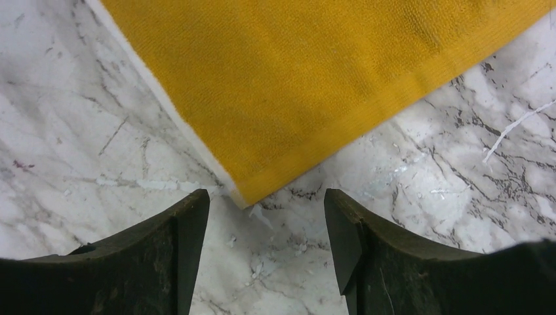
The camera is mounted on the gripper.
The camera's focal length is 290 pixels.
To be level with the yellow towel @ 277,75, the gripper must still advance 4.7 cm.
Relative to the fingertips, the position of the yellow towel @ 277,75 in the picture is higher.
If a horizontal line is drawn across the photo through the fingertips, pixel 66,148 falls above it.
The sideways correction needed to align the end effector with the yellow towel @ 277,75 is 0.6 cm right.
